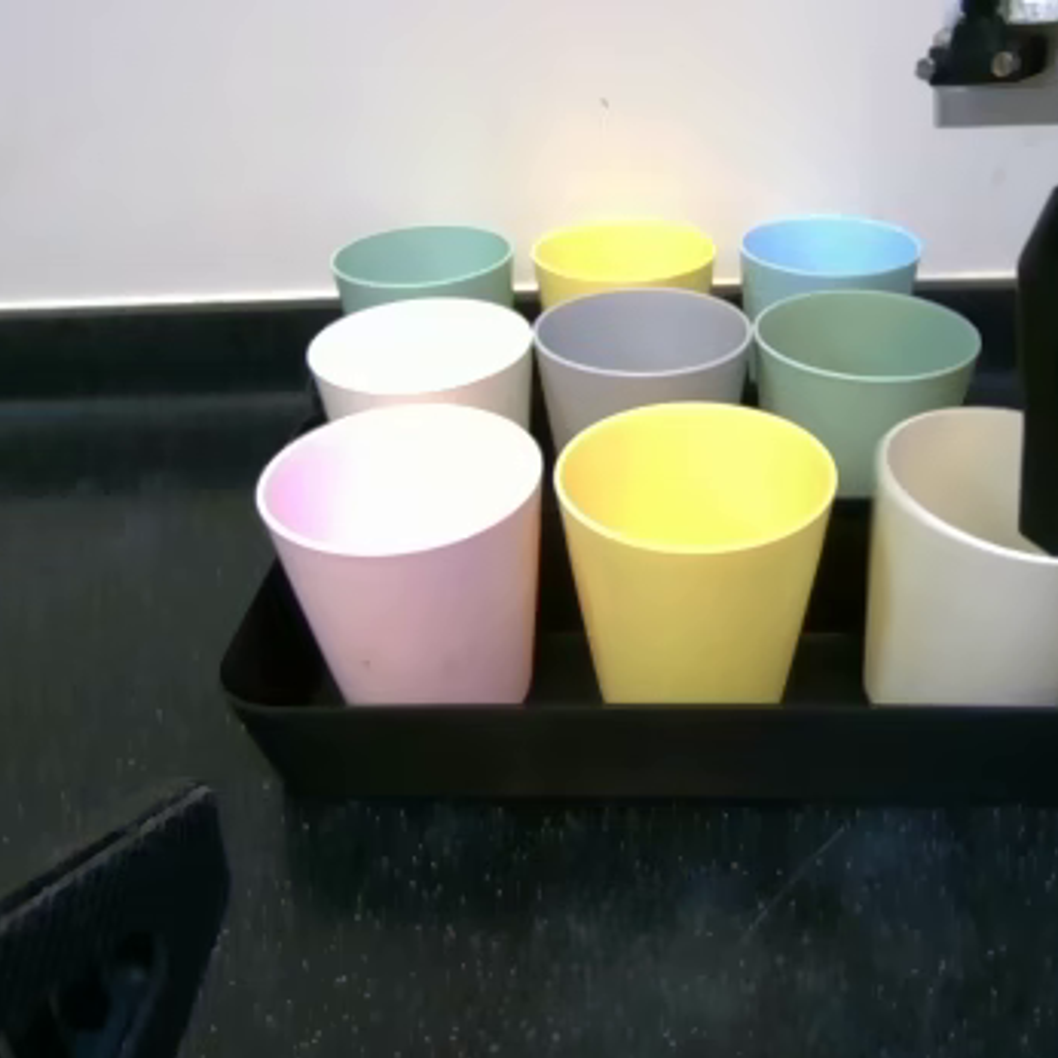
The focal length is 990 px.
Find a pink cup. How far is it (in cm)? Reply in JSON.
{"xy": [402, 490], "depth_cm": 29.2}
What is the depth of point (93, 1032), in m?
0.082
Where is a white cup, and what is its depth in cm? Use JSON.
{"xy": [992, 613], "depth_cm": 24.7}
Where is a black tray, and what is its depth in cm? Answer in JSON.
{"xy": [824, 747], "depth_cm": 27.4}
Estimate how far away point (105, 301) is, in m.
0.479
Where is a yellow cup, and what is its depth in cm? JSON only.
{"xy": [695, 484], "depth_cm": 30.2}
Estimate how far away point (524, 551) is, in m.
0.268
